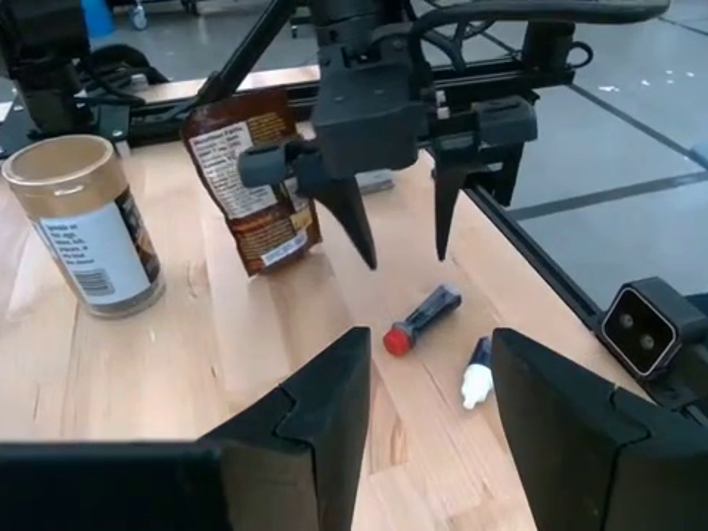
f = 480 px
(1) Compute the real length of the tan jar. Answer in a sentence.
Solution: Physically, the tan jar is about 4.7 inches in length.
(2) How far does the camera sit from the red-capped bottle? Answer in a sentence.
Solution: Along the camera's viewing axis, the red-capped bottle is 12.8 inches out.
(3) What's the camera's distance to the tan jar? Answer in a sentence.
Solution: The camera sees the tan jar at a depth of 11.0 inches.
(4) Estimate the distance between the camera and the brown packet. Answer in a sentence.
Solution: From the look of it, the brown packet is 12.5 inches from the camera.
